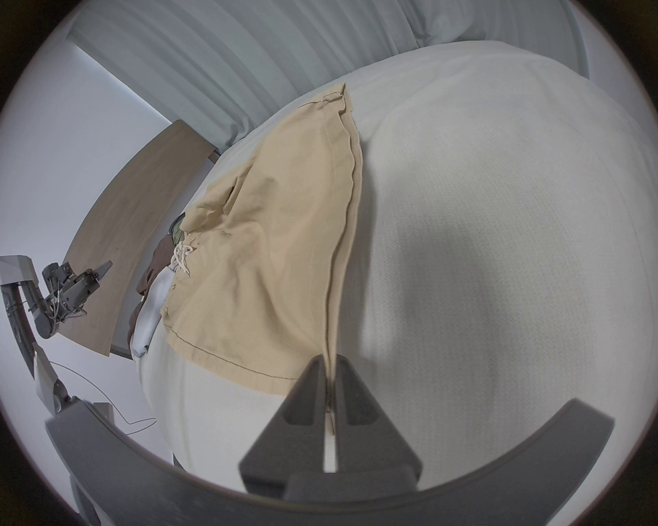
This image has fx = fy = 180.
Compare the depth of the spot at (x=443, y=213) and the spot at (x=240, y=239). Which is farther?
spot at (x=240, y=239)
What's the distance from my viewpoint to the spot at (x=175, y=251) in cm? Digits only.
32.5
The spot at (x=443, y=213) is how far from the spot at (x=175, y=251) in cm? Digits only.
47.5
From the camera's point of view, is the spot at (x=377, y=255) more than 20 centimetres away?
no
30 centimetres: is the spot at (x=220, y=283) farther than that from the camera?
no
